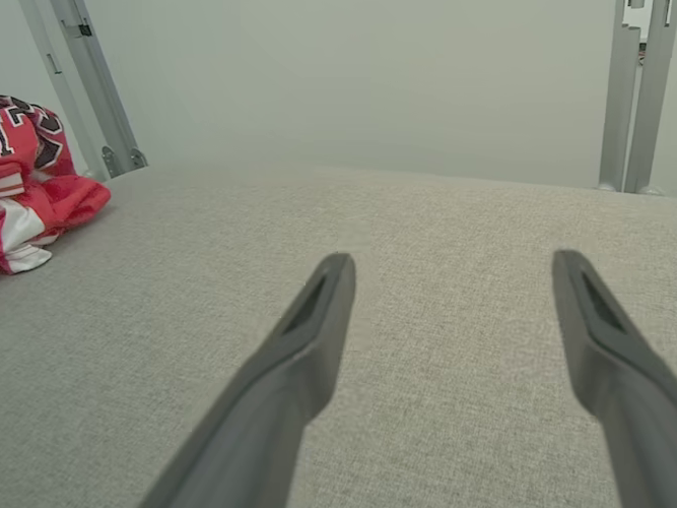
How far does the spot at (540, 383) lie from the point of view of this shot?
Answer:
Roughly 26 cm.
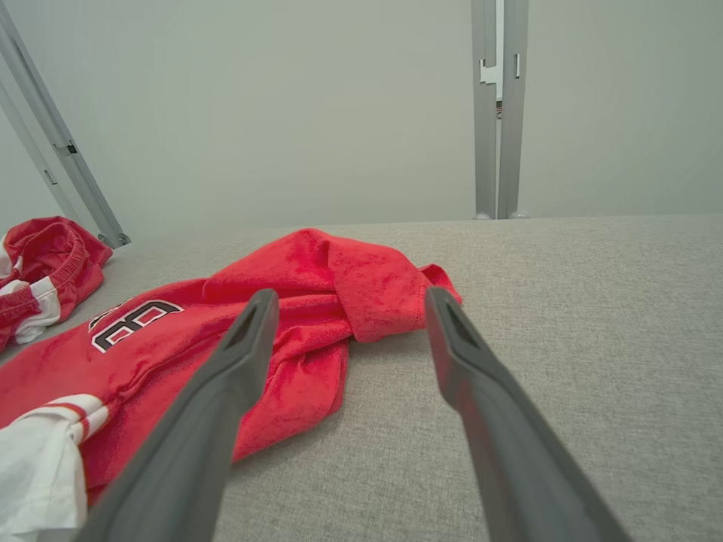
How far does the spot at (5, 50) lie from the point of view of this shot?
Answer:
Roughly 73 cm.
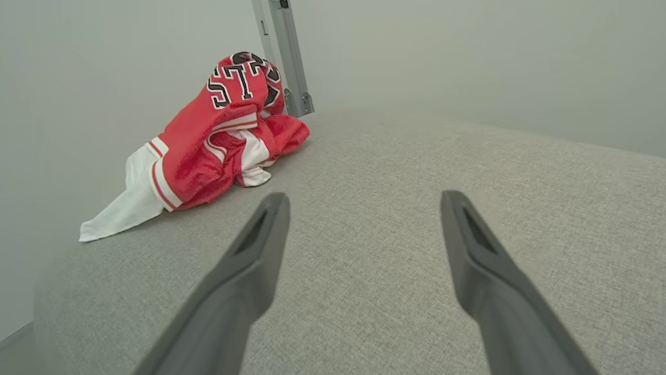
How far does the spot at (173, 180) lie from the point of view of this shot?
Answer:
Roughly 39 cm.
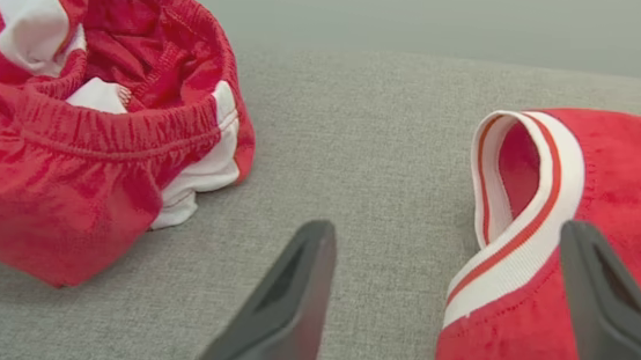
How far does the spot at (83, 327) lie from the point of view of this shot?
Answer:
Roughly 23 cm.
